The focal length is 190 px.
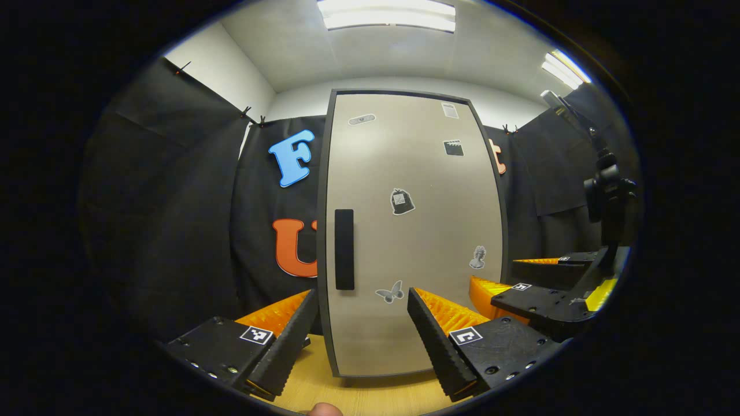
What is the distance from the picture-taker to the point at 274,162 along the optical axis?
82.4 centimetres

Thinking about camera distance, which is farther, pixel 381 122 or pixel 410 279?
pixel 381 122

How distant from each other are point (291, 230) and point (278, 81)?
1924 mm

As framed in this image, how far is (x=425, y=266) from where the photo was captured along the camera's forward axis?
0.960ft

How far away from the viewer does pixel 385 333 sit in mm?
265

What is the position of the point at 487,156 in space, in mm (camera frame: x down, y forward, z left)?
(-139, 341, -268)

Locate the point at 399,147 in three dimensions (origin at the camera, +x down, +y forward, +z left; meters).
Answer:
(-0.139, 0.334, -0.060)

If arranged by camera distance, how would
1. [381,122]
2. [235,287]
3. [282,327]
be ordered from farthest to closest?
[235,287]
[381,122]
[282,327]

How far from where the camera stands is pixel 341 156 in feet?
1.058

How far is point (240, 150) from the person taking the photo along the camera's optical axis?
0.764 metres

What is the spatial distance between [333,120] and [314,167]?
0.525m

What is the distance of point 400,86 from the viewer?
4.300 ft

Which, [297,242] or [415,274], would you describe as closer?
[415,274]

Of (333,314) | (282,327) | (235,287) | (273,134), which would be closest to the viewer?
(282,327)

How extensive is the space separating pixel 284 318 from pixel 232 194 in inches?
35.85

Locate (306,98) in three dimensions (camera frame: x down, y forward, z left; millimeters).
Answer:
(-1246, 1428, 607)

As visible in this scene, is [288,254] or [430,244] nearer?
[430,244]

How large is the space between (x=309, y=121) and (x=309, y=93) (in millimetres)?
948

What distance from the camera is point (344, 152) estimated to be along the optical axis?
325mm

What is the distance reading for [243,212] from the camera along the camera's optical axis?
28.55 inches

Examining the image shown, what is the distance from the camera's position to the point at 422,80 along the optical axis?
51.14 inches

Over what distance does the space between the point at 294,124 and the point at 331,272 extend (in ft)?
3.260

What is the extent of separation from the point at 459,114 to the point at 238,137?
1010 millimetres
